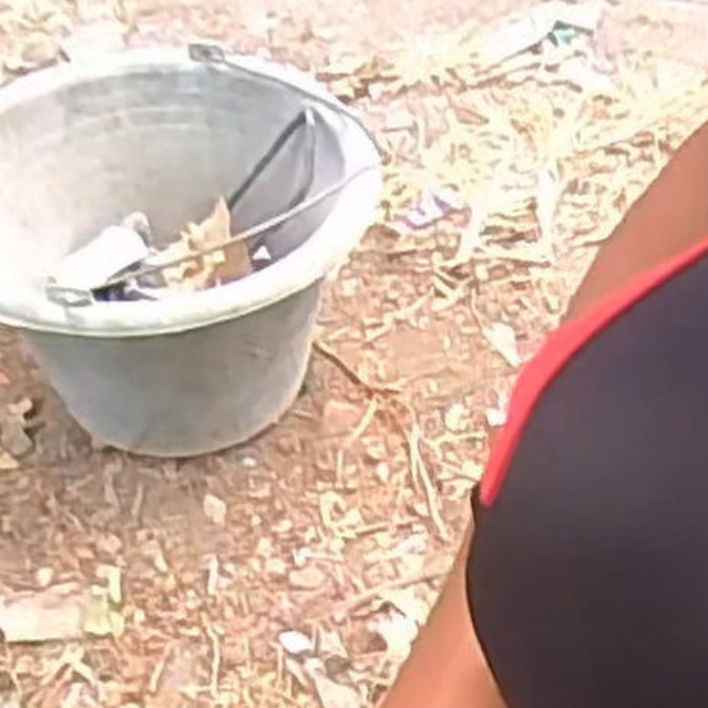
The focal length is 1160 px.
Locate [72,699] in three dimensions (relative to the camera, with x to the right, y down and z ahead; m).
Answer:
(-0.152, 0.186, 0.617)

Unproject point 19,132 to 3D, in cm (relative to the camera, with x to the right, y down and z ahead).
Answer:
(-19.4, -12.7, 70.3)

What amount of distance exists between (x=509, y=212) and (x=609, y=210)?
0.073m

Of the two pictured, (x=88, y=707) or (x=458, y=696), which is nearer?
(x=458, y=696)

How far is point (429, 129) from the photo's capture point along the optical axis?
911 millimetres

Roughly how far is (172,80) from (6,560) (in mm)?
304

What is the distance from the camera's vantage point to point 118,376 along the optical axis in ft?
2.088

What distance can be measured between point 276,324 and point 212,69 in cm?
19.0

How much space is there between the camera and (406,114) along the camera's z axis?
921 mm

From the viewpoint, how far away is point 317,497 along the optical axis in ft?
2.288

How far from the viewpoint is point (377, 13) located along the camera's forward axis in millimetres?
1003

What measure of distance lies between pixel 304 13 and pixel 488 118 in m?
0.195

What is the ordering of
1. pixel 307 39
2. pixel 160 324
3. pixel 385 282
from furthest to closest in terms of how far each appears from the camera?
pixel 307 39, pixel 385 282, pixel 160 324

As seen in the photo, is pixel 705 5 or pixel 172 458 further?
pixel 705 5

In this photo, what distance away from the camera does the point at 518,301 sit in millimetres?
794

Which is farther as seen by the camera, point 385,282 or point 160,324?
point 385,282

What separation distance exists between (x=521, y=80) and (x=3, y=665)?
601 millimetres

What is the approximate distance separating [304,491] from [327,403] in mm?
66

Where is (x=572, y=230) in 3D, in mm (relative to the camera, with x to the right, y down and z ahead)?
(155, -87, 830)

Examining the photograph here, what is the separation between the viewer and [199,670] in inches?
24.74

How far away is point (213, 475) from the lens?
71.3 centimetres

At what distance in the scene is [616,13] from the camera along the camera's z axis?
102.8 cm

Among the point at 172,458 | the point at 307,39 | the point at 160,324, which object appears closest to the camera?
the point at 160,324
